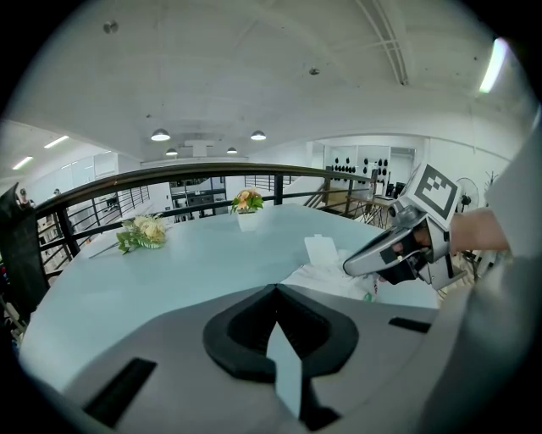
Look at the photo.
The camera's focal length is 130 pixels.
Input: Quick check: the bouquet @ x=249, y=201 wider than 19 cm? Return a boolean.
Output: False
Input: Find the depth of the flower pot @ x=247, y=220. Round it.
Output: 42 cm
